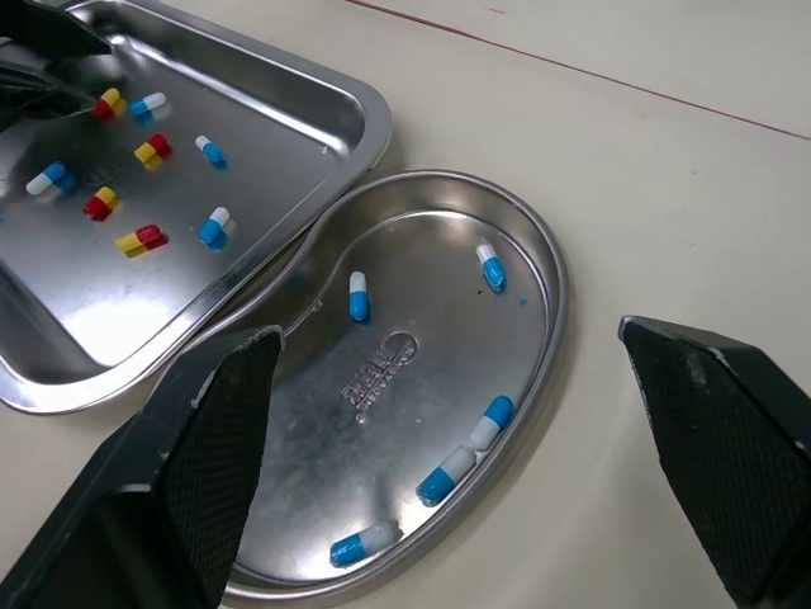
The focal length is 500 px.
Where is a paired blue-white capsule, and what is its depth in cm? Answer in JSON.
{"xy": [364, 544], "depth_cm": 15.1}
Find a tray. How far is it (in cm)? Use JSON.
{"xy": [94, 316], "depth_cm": 22.4}
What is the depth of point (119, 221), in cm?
25.5
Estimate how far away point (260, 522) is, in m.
0.162
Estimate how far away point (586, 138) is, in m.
0.235
